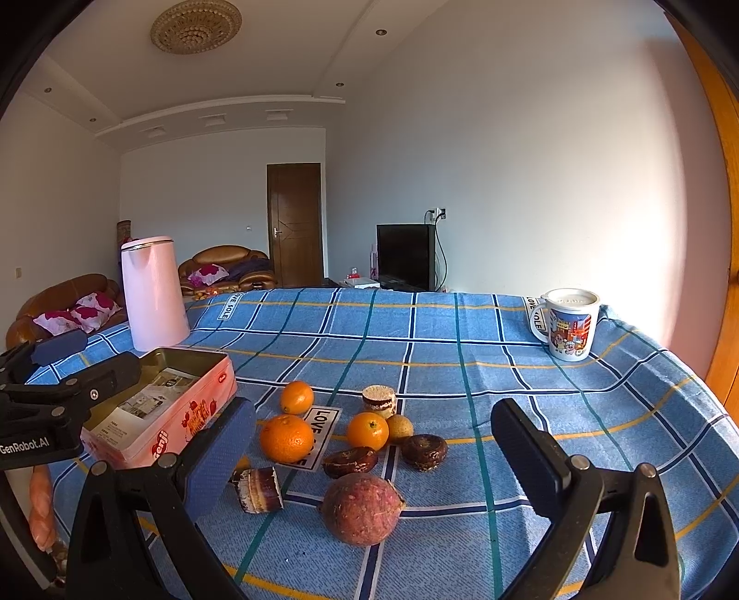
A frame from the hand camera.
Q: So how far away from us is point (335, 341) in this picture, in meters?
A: Point (335, 341) sits about 0.47 meters away.
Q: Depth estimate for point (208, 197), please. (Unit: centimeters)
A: Roughly 349 centimeters.
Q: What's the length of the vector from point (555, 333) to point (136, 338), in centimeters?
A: It's about 76 centimeters.
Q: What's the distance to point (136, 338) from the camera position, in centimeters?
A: 42 centimeters.
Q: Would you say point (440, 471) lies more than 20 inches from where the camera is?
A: No.
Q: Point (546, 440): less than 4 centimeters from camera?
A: No.
